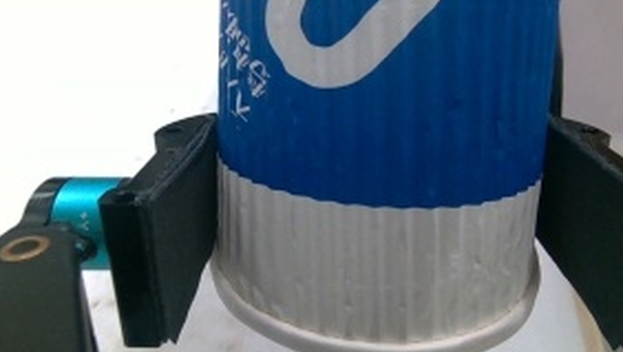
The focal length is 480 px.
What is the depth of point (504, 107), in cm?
7.3
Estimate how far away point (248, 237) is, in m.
0.082
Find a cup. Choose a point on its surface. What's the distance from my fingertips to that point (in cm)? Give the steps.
Where the fingertips would meet: pixel (372, 173), depth ≈ 11.4 cm
Cup: pixel (383, 76), depth ≈ 6.9 cm
Forward = object depth − fingertip depth = 6.9 − 11.4 = -4.5 cm
Right of the fingertips ≈ -0.2 cm
Down from the fingertips ≈ -1.7 cm
Distance = √(forward² + right² + down²) = √((-4.5)² + (-0.2)² + (-1.7)²) = 4.8 cm
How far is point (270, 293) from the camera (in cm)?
8.1
